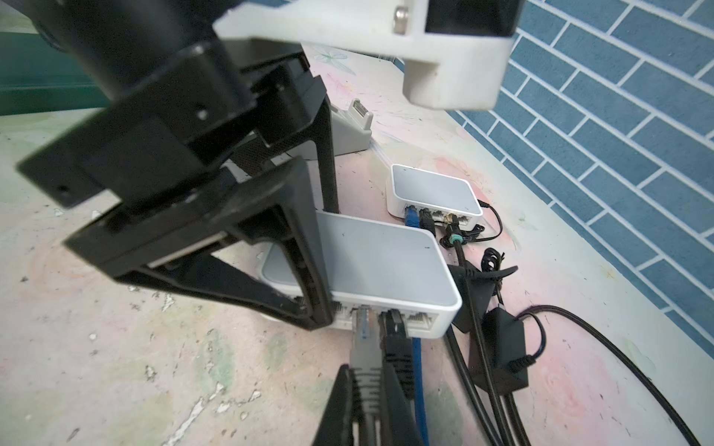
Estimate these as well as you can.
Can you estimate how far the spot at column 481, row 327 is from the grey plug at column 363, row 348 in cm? 12.7 cm
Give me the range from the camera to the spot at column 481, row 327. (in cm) 19.1 cm
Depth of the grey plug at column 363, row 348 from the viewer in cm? 10.3 cm
